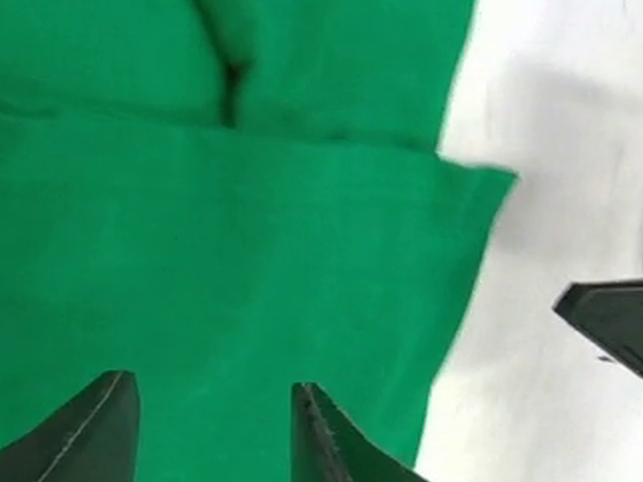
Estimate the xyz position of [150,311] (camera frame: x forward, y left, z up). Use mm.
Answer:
(225, 50, -21)

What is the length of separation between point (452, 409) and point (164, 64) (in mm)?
258

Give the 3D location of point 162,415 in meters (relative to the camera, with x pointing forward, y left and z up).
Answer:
(0.234, 0.049, -0.053)

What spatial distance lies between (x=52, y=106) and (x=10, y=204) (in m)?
0.03

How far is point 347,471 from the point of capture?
3.75 inches

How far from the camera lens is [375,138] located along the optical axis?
0.29 meters

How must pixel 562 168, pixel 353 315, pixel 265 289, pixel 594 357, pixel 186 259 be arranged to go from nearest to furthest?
pixel 186 259, pixel 265 289, pixel 353 315, pixel 562 168, pixel 594 357

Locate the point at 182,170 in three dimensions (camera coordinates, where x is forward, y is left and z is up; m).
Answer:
(0.228, 0.041, 0.020)

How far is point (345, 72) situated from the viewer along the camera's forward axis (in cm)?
27.0

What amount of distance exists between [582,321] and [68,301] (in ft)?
0.54

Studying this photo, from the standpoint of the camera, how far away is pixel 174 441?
0.785 ft

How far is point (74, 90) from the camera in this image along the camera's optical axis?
200 mm

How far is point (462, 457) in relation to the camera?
427 millimetres

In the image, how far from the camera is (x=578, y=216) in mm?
478

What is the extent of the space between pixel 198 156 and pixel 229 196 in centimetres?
1.9

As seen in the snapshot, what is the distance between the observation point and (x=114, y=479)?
0.402ft

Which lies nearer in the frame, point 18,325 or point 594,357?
point 18,325

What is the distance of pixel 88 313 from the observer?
209 millimetres

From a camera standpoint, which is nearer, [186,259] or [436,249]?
[186,259]

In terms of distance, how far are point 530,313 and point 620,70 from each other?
0.15m

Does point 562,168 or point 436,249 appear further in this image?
point 562,168

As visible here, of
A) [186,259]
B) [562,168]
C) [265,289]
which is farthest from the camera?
[562,168]

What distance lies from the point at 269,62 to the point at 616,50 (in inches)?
11.70
